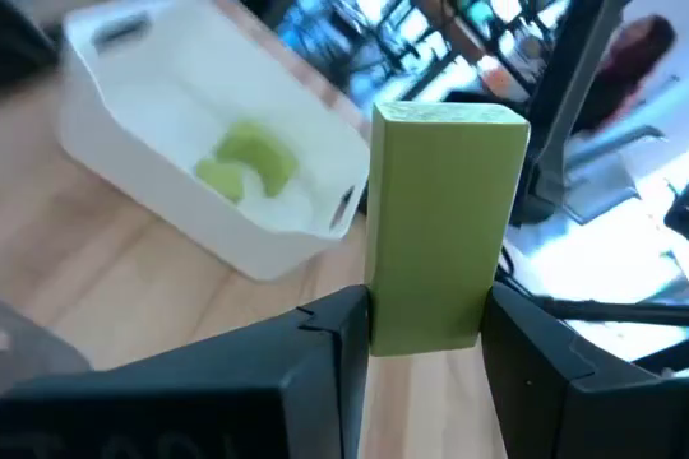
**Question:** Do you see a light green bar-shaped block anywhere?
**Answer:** Yes.

